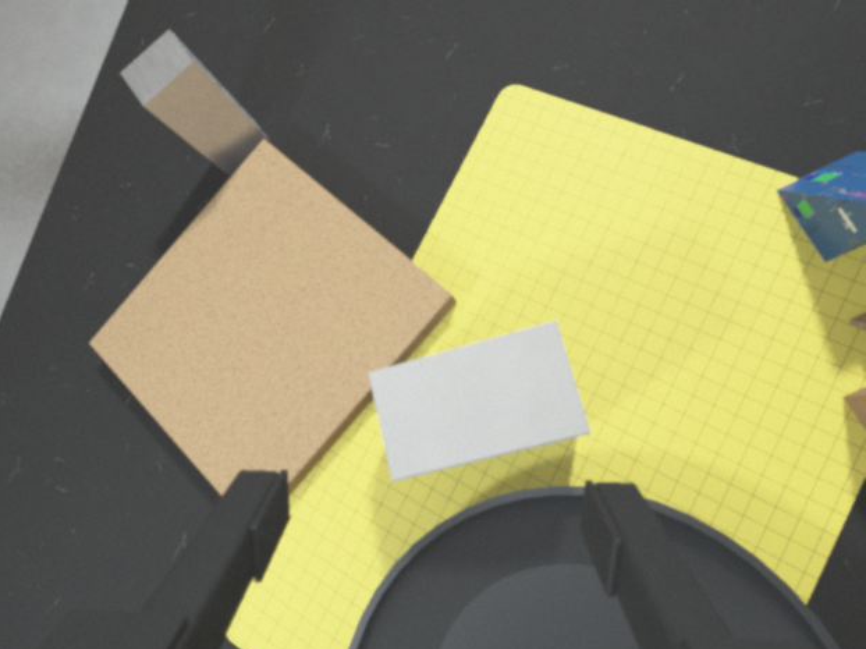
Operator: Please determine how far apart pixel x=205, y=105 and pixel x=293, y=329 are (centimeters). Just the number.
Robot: 15.2
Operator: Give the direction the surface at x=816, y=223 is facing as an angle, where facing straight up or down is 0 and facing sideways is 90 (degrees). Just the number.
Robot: 90
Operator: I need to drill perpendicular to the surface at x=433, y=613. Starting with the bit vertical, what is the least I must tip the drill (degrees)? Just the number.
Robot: 25
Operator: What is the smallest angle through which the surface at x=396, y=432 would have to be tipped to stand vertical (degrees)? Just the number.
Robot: 90
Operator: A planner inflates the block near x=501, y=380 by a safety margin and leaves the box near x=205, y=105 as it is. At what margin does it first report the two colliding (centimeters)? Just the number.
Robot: 20.8
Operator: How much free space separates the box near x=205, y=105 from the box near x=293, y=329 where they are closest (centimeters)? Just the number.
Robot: 0.5
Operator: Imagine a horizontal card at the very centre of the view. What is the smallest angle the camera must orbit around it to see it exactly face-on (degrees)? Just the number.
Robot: 16
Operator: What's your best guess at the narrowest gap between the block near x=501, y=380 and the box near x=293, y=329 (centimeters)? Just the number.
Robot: 1.0
